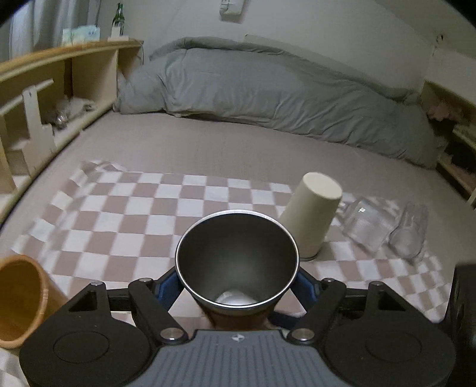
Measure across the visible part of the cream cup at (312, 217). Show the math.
Actual size ≈ 6.4 cm
Opposite edges: (286, 205), (330, 225)
Size in pixels = √((330 - 286)² + (225 - 205)²) = 48 px
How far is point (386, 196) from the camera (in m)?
0.666
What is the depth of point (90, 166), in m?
0.406
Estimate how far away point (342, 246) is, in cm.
33.6
